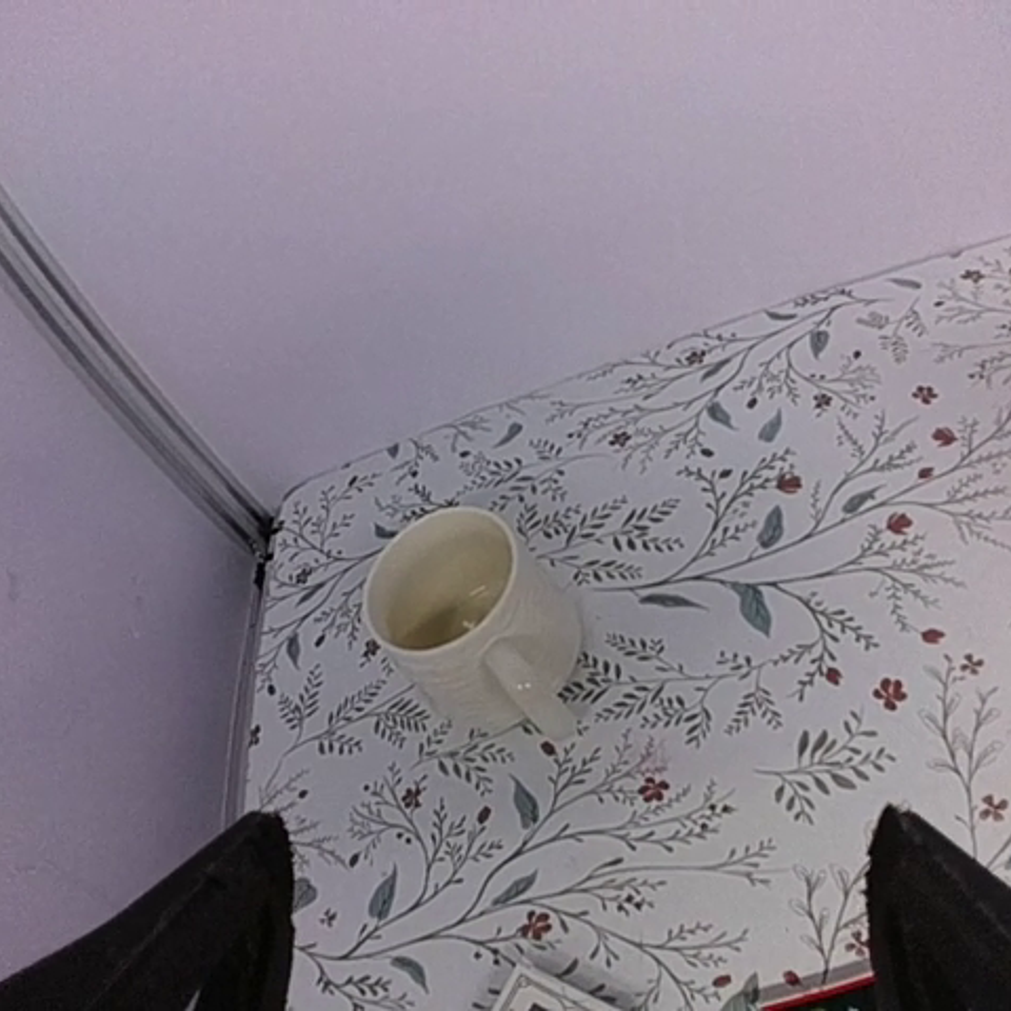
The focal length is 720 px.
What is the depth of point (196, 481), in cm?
54.4
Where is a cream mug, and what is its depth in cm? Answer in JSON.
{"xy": [491, 672], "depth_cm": 34.5}
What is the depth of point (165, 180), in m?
0.393
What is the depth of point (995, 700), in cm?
30.3
